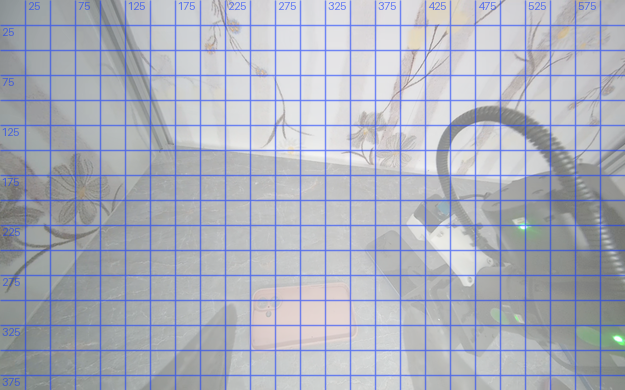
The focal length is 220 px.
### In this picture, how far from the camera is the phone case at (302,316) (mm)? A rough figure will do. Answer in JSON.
{"estimate_mm": 319}

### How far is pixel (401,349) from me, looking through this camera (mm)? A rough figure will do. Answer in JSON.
{"estimate_mm": 82}

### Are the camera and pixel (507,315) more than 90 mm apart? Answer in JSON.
{"estimate": true}

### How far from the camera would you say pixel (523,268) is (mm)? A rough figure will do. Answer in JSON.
{"estimate_mm": 171}

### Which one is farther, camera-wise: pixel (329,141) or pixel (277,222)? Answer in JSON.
{"estimate": "pixel (329,141)"}

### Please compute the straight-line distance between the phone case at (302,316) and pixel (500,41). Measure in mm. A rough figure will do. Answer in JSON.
{"estimate_mm": 603}

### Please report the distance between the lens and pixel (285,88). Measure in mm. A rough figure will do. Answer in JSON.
{"estimate_mm": 483}

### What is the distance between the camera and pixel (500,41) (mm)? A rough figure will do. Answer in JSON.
{"estimate_mm": 433}

